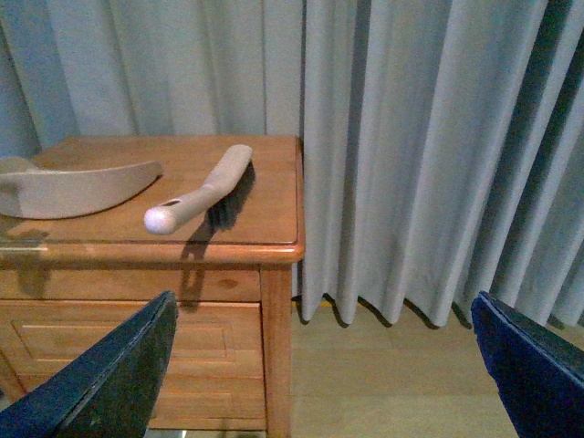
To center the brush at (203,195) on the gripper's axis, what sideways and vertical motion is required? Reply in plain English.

Move 10.0 centimetres to the left and 9.3 centimetres down.

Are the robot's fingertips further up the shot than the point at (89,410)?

Yes.

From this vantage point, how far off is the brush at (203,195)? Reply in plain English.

The brush at (203,195) sits about 37.3 centimetres away.

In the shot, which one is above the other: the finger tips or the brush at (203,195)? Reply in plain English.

In the shot, the brush at (203,195) is above the finger tips.

